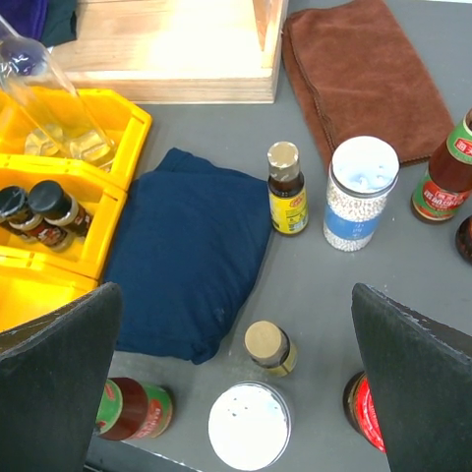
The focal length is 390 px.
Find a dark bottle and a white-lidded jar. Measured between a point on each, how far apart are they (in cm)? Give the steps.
Dark bottle: at (47, 201), depth ~ 41.6 cm
White-lidded jar: at (365, 162), depth ~ 33.1 cm
Offset in the image plane ~ 31.9 cm
Depth offset = 41.6 - 33.1 = 8.5 cm
Total distance = sqrt(offset in the image plane**2 + depth offset**2) = sqrt(31.9**2 + 8.5**2) = 33.0 cm
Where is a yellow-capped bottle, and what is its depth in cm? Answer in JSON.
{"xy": [460, 161], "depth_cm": 34.4}
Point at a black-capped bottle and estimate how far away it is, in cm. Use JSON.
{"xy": [8, 206], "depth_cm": 42.0}
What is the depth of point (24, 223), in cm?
44.1
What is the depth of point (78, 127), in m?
0.464
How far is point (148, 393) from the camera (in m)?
0.361
